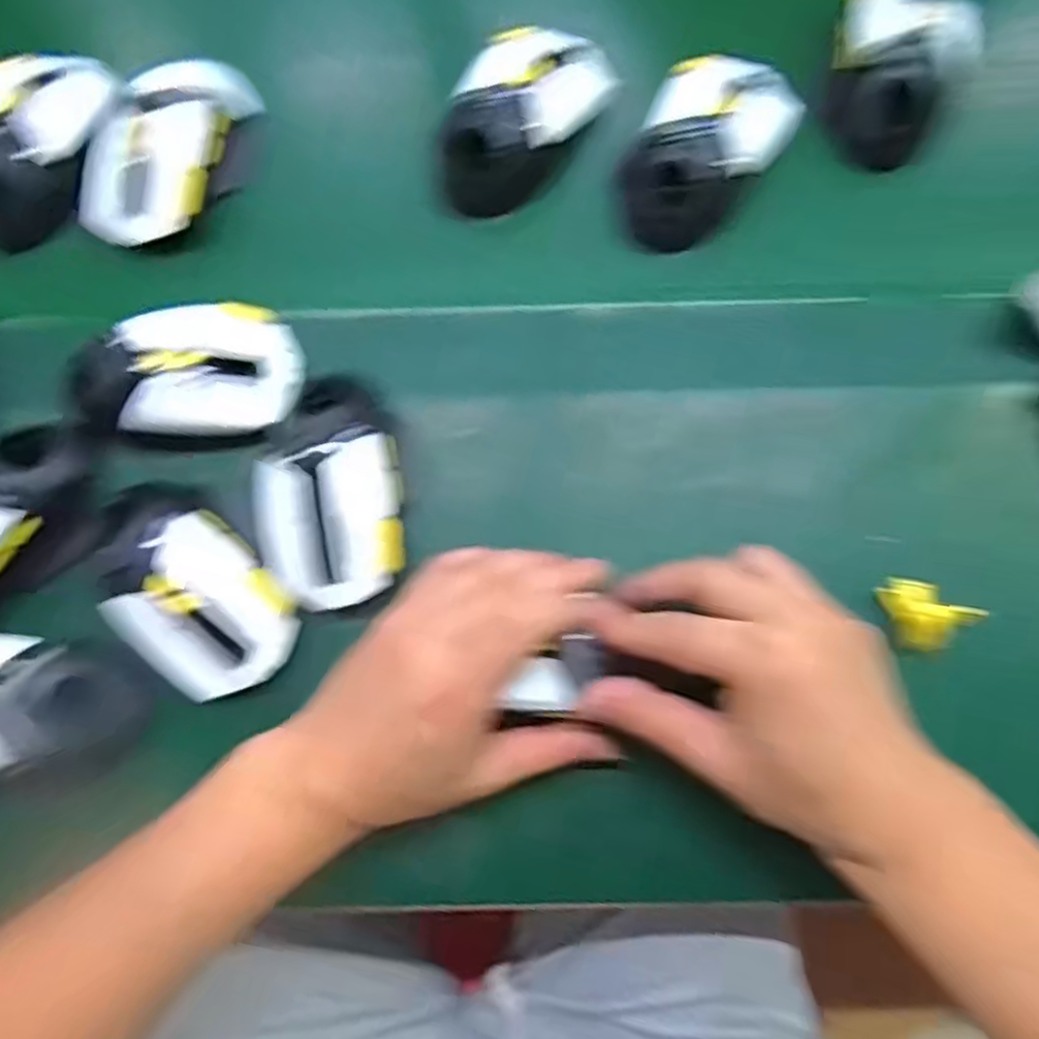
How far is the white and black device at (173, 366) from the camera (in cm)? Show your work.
Edges: (68, 385), (306, 370)
Actual size ≈ 11.9 cm
Size in the image = √((306 − 68)² + (385 − 370)²) = 238 px
Focal length ≈ 740 px
Distance from the camera = focal length × actual size / size in the image = 740 × 11.9 / 238 = 37.0 cm
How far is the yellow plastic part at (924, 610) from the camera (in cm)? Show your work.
Edges: (874, 590), (988, 615)
Actual size ≈ 5.7 cm
Size in the image = √((988 − 874)² + (615 − 590)²) = 117 px
Distance from the camera = focal length × actual size / size in the image = 740 × 5.7 / 117 = 36.1 cm
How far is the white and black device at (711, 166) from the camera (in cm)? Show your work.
Edges: (770, 66), (637, 245)
Actual size ≈ 12.6 cm
Size in the image = √((770 − 637)² + (245 − 66)²) = 223 px
Distance from the camera = focal length × actual size / size in the image = 740 × 12.6 / 223 = 41.8 cm
